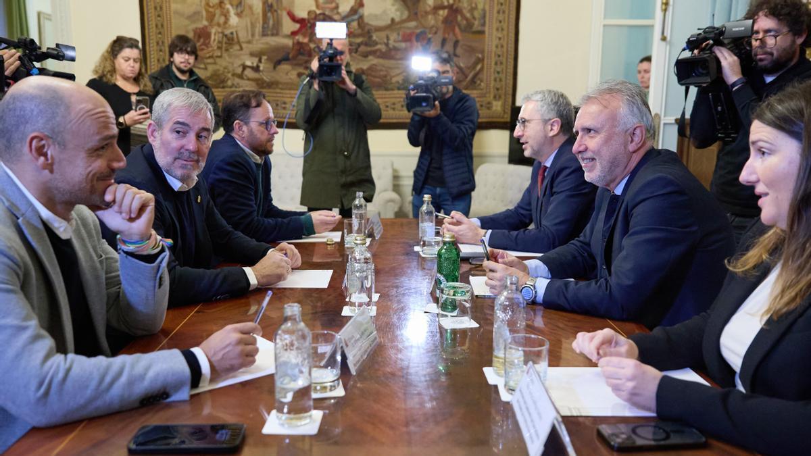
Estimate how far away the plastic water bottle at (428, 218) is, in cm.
295.5
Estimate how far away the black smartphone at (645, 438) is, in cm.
112.2
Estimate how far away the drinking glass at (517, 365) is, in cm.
131.8
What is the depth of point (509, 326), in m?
1.644
